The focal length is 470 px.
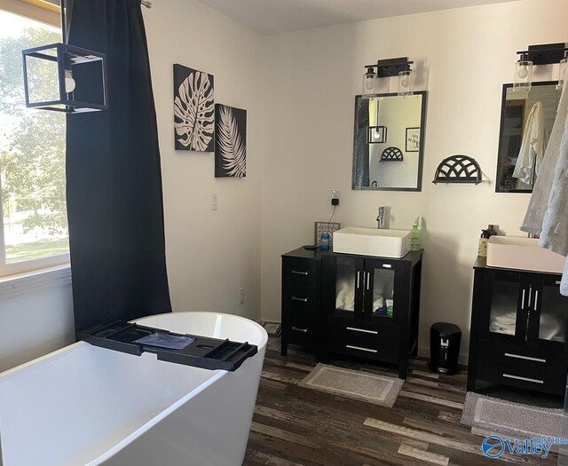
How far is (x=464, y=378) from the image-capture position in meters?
3.11

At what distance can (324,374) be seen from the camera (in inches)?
124

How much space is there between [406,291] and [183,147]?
1681 millimetres

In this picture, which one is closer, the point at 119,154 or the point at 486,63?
the point at 119,154

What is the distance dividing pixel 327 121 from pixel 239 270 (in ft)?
4.42

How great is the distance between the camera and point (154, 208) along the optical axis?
2.54 metres

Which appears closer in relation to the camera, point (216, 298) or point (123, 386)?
point (123, 386)

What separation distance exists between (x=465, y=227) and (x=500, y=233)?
22 centimetres

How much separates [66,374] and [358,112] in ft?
8.50

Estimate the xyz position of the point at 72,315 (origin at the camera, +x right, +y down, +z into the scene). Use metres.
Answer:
(-1.04, 0.40, 2.31)

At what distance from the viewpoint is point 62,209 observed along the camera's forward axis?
232cm

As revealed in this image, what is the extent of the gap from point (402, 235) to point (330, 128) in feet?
3.35

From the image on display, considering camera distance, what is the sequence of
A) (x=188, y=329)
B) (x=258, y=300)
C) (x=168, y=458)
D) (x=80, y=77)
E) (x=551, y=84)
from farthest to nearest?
(x=258, y=300)
(x=551, y=84)
(x=188, y=329)
(x=80, y=77)
(x=168, y=458)

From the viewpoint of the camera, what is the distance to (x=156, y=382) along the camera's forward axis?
2.35 meters

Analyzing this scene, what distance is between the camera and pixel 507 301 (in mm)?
2812

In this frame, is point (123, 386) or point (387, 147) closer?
point (123, 386)

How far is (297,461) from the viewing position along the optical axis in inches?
88.2

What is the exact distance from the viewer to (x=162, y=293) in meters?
2.63

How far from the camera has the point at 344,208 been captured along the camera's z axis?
366 centimetres

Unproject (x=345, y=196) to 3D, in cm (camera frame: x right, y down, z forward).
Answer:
(48, -28, 364)

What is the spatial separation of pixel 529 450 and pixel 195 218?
230 cm

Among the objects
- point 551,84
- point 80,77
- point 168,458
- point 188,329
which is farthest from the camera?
point 551,84

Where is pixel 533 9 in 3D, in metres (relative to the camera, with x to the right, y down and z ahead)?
(1.57, -1.41, 2.96)
